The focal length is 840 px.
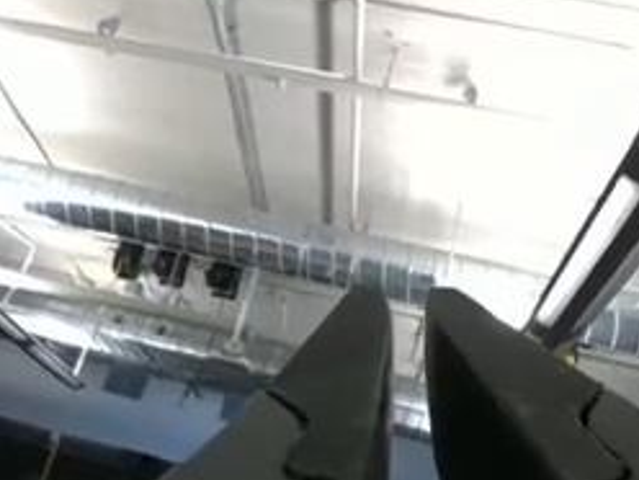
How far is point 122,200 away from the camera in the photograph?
13.187ft

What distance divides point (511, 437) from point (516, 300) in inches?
152.23

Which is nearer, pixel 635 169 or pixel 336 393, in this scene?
pixel 336 393

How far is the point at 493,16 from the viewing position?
267.0cm

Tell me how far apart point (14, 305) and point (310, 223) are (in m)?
2.272

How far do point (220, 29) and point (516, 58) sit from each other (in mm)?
1096

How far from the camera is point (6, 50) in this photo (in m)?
3.634

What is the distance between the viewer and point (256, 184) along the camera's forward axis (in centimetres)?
408.4

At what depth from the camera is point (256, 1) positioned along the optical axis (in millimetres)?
2926

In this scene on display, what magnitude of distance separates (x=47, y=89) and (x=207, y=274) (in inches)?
59.91

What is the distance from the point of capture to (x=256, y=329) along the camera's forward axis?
497.4 cm

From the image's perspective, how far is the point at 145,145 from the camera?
158.89 inches

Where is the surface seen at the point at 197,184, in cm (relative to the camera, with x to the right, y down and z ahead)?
(-62.1, -28.5, 424.2)

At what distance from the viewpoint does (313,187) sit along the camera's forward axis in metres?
3.947

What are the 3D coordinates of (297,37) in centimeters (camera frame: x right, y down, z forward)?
(-8.1, -74.6, 303.8)

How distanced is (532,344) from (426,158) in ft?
11.368

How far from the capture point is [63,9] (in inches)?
129.14

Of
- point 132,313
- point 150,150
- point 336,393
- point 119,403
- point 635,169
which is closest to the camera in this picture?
point 336,393

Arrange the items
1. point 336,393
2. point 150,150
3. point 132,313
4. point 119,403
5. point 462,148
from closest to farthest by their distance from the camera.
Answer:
point 336,393, point 462,148, point 150,150, point 132,313, point 119,403

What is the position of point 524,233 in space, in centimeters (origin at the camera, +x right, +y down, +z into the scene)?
(93.6, -3.2, 381.0)

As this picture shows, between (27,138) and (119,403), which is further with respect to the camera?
(119,403)

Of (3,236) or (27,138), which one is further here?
(3,236)

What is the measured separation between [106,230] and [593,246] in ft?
8.210
